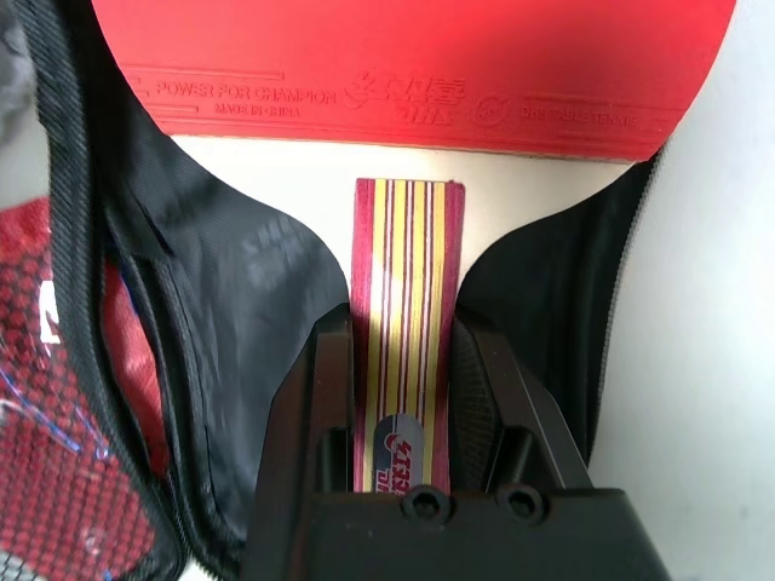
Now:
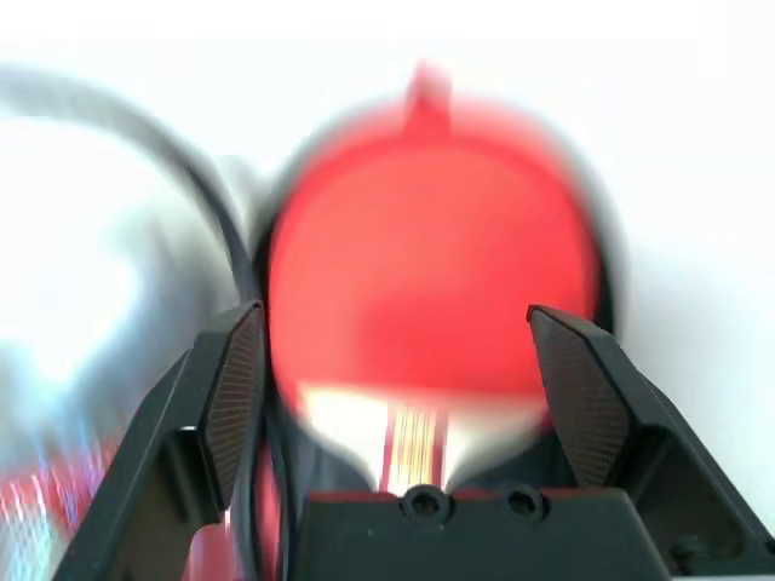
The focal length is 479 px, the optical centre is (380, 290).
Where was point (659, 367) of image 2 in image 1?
[724, 84]
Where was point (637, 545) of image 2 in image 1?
on the gripper
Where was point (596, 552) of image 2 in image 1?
on the gripper
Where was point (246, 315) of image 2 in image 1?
on the gripper
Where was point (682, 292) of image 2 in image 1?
out of view
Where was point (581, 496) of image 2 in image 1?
on the gripper
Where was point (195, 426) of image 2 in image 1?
on the gripper
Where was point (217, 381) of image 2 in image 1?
on the gripper
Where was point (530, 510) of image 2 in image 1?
on the gripper
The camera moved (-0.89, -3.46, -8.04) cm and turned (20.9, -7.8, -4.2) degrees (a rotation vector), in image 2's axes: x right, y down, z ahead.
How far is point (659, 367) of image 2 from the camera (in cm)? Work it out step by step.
Same point in image 1: (724, 84)
Lens distortion: small
Corrected for the turn = (724, 84) rotated by (-20.9, 7.8, 4.2) degrees = (809, 287)
Shift in x = 809 - 659 = 150 px
Pixels from centre = 809 - 380 = 429 px
Depth = (focal length * move right - pixels from centre * move ahead) / shift = (479 * (-0.89) - 429 * (-8.04)) / 150 = (-426.31 - (-3449.16)) / 150 = 3022.85 / 150 = 20.2 cm
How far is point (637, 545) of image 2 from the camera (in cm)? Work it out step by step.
Same point in image 1: it moves with the camera, so can't triangulate
Depth: about 6.0 cm
